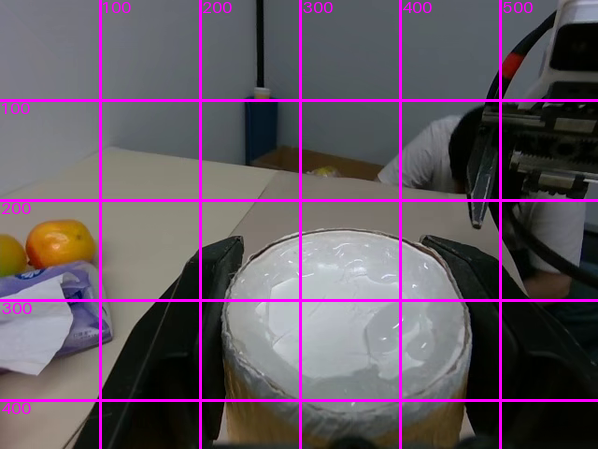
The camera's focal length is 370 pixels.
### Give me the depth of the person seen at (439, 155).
93.3 centimetres

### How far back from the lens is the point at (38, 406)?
28.7 centimetres

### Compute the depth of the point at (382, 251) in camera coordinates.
7.6 centimetres

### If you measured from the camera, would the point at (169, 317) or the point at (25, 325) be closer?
The point at (169, 317)

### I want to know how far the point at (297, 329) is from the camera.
6.5 centimetres

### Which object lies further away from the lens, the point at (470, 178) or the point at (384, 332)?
The point at (470, 178)

